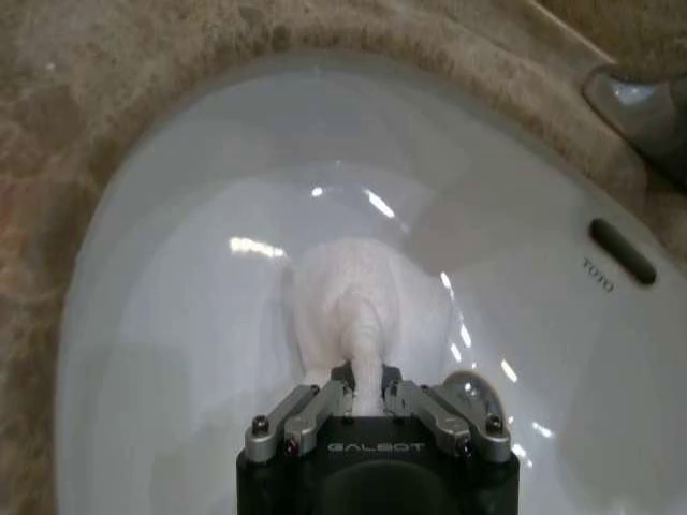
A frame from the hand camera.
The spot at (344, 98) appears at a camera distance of 29 centimetres.
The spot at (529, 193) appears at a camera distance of 29 centimetres.
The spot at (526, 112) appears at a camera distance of 27 centimetres.
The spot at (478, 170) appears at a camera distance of 31 centimetres.
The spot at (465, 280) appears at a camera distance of 33 centimetres.
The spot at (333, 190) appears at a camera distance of 32 centimetres.
